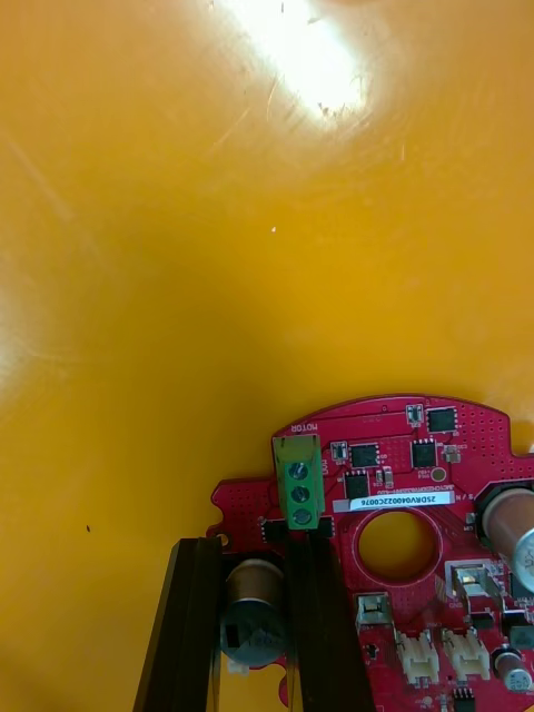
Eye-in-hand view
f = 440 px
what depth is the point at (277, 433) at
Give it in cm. 10.1
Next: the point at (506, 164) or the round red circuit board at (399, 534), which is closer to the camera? point at (506, 164)
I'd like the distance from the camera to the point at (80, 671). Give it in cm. 12.3
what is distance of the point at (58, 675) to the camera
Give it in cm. 12.3
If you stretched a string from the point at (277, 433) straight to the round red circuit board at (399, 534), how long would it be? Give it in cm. 4.1
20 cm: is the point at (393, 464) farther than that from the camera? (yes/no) no
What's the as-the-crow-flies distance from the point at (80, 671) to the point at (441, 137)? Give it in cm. 16.3
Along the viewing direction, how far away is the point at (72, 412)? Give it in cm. 10.1
